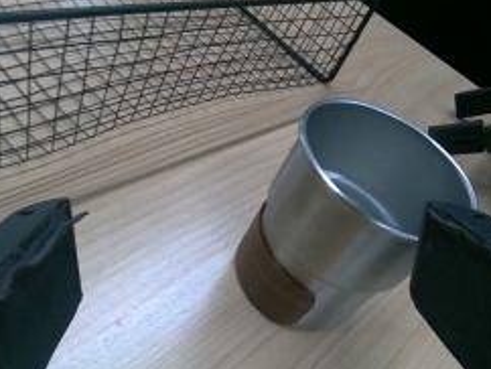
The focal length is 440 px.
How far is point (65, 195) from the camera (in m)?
0.219
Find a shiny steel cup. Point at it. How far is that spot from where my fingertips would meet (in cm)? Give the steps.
Where the fingertips would meet: at (258, 239), depth: about 11.2 cm
Shiny steel cup: at (327, 246), depth: about 16.4 cm
Forward = object depth - fingertip depth = 16.4 - 11.2 = 5.2 cm
Right of the fingertips: about 3.0 cm
Down from the fingertips: about 0.4 cm
Straight-line distance = sqrt(forward^2 + right^2 + down^2) = sqrt(5.2^2 + 3.0^2 + 0.4^2) = 6.0 cm
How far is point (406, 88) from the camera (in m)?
0.428
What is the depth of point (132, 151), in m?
0.253
